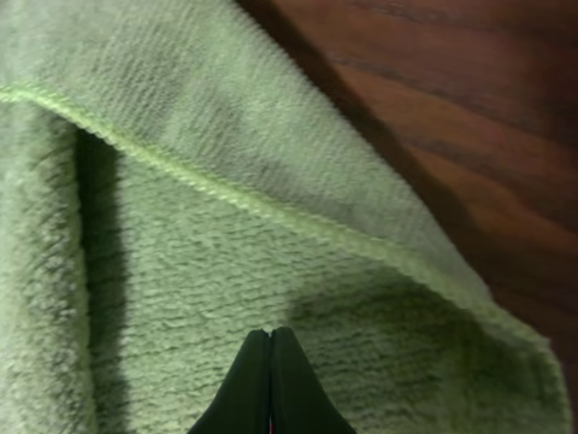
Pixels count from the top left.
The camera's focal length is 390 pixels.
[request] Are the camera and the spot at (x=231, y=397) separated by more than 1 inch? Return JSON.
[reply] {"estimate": true}
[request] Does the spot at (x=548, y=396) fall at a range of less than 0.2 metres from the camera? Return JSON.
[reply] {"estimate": true}
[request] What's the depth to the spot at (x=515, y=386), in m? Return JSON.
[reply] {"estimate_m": 0.093}
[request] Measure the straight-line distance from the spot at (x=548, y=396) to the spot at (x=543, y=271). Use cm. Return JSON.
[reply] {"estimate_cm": 3.1}
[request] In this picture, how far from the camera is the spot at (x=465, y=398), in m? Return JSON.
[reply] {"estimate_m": 0.099}
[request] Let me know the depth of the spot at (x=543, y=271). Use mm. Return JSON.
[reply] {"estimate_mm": 104}
